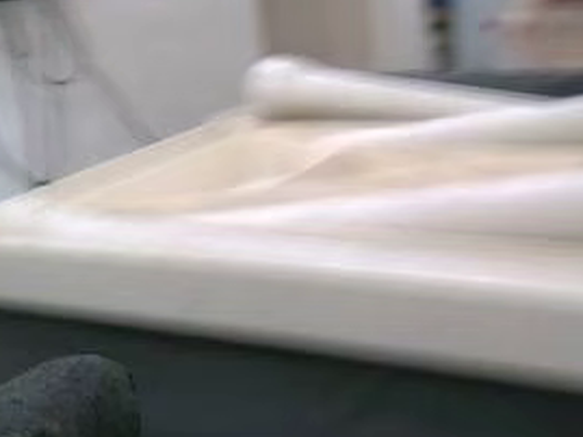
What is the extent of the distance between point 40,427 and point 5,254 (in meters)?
0.372

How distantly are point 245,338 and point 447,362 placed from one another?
3.44 inches

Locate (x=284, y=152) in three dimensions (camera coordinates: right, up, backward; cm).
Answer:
(-0.3, 4.7, -63.6)

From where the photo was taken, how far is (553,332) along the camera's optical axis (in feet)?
1.007

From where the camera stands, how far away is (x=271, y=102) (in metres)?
0.724

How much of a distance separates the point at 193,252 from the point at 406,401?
0.125 m

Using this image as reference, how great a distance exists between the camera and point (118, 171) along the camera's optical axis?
1.893 feet

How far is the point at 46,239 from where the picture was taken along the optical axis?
428mm

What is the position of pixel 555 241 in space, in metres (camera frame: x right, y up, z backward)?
(0.110, -0.010, -0.359)

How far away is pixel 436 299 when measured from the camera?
330mm

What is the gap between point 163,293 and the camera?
38.6 cm

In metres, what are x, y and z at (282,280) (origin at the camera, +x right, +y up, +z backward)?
(-0.003, -0.026, -0.361)

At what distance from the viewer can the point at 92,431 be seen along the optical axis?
86 millimetres

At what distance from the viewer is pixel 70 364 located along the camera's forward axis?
9.7 cm

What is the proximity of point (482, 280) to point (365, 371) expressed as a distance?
0.056 meters

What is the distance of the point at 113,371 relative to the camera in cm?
10.0
